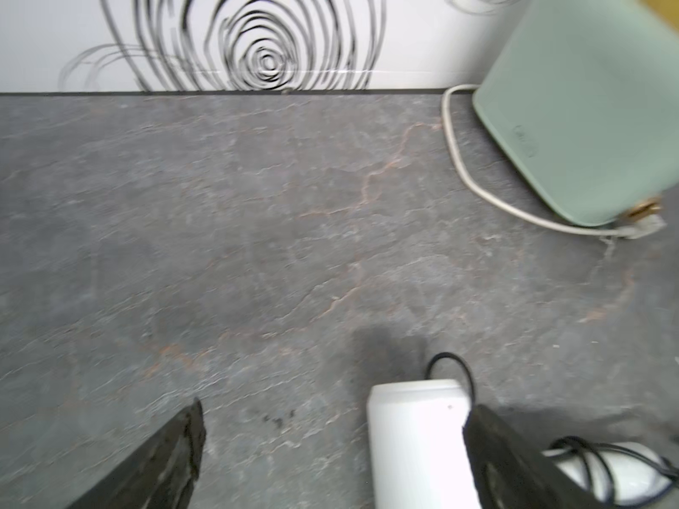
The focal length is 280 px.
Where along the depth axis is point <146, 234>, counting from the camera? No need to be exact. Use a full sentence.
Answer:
The range from the camera to point <146, 234> is 27 centimetres.
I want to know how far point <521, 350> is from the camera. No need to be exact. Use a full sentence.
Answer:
In camera coordinates, point <521, 350> has a depth of 29 centimetres.
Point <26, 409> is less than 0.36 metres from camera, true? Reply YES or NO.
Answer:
YES
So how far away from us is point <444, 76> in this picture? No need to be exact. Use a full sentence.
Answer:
Looking through the camera, point <444, 76> is about 45 centimetres away.
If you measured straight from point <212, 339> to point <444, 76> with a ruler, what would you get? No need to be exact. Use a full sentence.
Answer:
Measured in 3D, the distance from point <212, 339> to point <444, 76> is 47 centimetres.
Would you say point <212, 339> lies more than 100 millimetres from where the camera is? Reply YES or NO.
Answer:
YES
